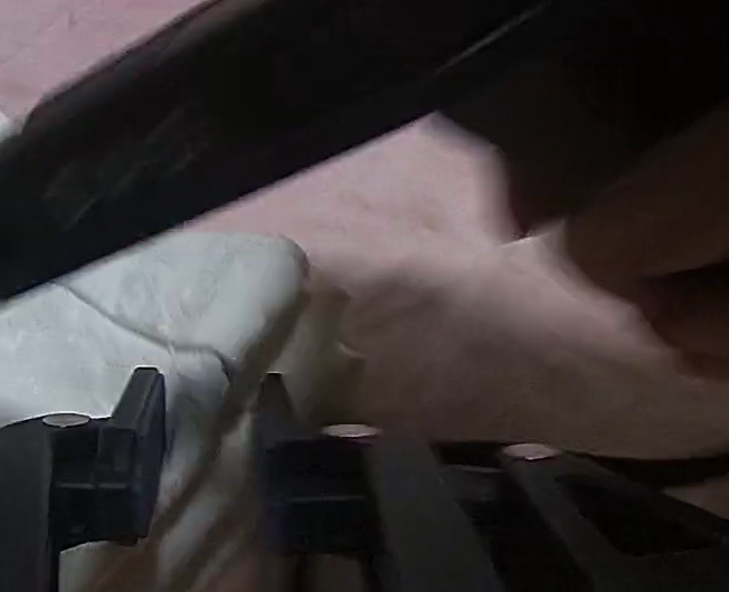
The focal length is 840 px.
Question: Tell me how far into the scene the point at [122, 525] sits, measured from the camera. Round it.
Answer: ~10 cm

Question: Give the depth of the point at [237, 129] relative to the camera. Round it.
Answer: ~9 cm

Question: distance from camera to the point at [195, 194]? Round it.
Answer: ~10 cm

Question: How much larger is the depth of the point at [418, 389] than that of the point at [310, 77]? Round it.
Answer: ~11 cm

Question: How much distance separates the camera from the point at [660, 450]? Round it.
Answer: ~18 cm

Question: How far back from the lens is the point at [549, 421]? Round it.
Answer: ~19 cm

